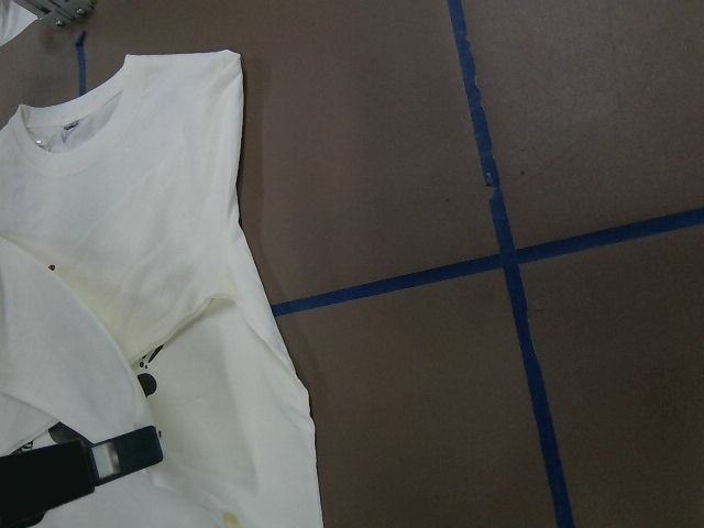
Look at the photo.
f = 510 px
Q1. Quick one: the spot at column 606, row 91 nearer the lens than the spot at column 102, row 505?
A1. Yep.

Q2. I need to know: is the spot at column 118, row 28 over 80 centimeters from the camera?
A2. Nope.

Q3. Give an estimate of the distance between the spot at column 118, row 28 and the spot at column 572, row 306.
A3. Estimated: 52.7 centimeters.

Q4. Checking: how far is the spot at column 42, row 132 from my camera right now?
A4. Around 56.3 centimeters.

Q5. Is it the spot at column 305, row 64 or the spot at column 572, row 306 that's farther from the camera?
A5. It's the spot at column 305, row 64.

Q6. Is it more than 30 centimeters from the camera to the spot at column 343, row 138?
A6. Yep.

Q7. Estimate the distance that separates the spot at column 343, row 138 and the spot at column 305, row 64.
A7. It's about 8.3 centimeters.

